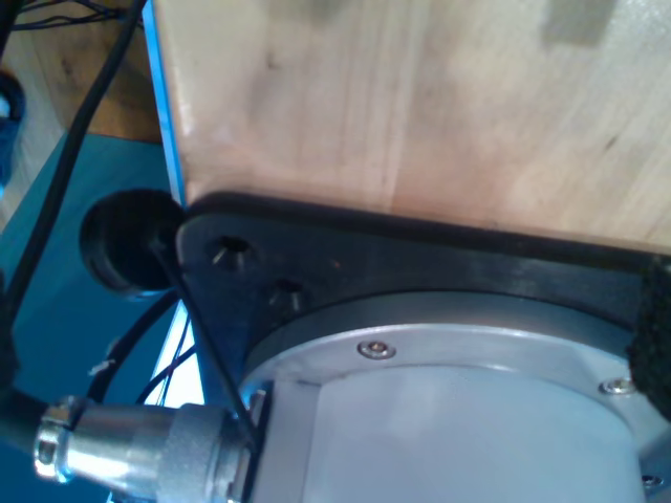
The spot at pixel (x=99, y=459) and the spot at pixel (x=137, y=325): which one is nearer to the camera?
The spot at pixel (x=99, y=459).
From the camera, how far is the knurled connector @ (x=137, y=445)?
About 14.8 cm.
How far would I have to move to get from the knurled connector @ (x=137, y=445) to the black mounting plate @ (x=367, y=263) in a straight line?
About 6.9 cm.
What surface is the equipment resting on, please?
A light wooden tabletop
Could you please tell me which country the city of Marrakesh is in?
Marrakesh is in Morocco.
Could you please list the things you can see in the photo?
I can see a round silvery metal base with screws, a black plate, a metal cable connector, a black round cap, dark cables and a wooden surface.
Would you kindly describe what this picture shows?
It shows a close-up view of a silvery metal base on a black plate at the edge of a light wooden surface, with a metal connector and dark cables to the left.
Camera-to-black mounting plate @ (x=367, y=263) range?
About 13.0 cm.
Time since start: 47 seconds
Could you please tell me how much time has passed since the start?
47 seconds
